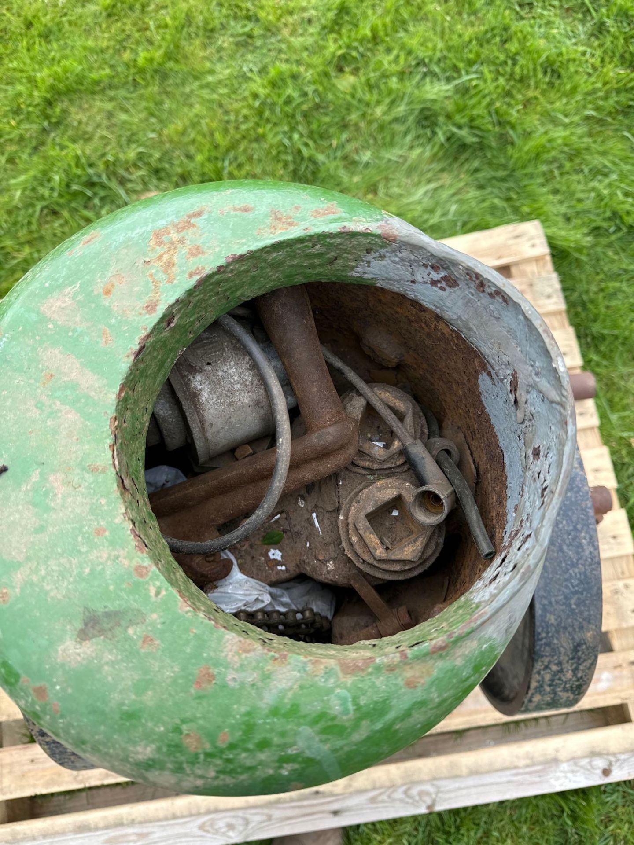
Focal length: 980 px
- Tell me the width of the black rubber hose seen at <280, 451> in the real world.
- 1.3cm
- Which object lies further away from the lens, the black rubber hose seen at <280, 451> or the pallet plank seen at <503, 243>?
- The pallet plank
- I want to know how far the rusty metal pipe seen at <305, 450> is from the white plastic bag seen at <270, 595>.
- 19.6cm
